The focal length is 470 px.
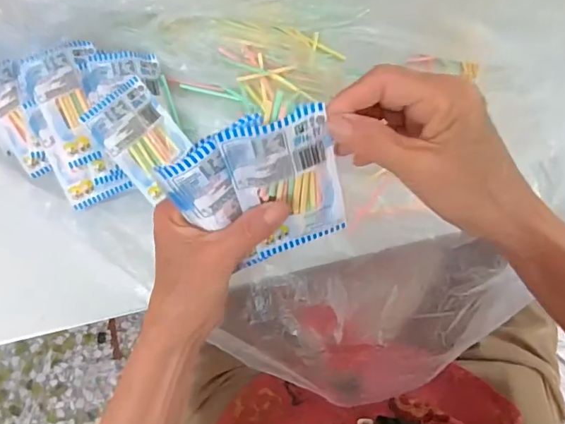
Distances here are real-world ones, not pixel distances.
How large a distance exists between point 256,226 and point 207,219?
31 mm

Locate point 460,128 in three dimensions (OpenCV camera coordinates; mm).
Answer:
(91, -43, 245)

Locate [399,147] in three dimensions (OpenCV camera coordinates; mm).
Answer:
(63, -35, 255)

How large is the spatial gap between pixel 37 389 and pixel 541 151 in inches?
41.28

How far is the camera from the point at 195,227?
30.2 cm

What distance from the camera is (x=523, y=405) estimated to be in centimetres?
49.6

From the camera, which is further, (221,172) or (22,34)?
(22,34)

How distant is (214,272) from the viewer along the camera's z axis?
29.5cm

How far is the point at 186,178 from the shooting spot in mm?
274

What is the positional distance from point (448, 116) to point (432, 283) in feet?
0.805

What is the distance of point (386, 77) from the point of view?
0.251 meters

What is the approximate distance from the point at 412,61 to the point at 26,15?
33.9cm

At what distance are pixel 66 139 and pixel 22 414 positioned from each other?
850 millimetres

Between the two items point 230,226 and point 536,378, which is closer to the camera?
point 230,226

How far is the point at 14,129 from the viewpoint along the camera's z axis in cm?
41.7

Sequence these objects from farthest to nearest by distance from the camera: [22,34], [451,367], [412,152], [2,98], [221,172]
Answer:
[451,367], [2,98], [22,34], [221,172], [412,152]

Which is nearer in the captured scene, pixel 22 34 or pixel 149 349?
pixel 149 349

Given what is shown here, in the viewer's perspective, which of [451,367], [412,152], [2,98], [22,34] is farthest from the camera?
[451,367]

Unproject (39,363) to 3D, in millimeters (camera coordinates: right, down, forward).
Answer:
(-527, 330, 1014)

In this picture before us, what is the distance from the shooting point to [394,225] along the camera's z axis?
1.421 feet

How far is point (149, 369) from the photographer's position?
299 mm

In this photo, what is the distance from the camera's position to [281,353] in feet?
1.362

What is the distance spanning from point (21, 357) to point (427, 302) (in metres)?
0.928
